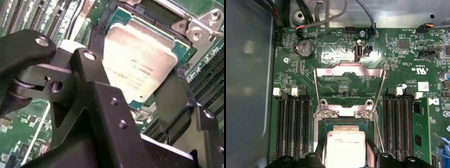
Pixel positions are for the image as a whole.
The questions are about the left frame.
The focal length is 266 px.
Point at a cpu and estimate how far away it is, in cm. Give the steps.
Location: (137, 57)
Edge pixels: (106, 35), (163, 80)
Size in the image = sqrt((163 - 106)**2 + (80 - 35)**2) = 73 px
Real size ~ 4.2 cm
Distance from the camera = focal length * real size / size in the image = 266 * 4.2 / 73 = 15.3 cm
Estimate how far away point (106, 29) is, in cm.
14.3
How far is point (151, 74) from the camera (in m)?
0.151
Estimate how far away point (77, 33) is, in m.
0.151
